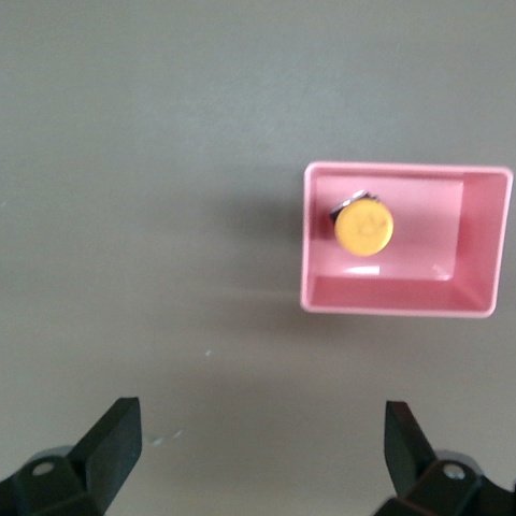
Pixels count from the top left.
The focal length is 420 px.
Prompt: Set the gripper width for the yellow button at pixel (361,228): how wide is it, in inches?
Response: 1.6 in

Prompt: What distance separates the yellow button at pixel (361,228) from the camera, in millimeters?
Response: 286 mm

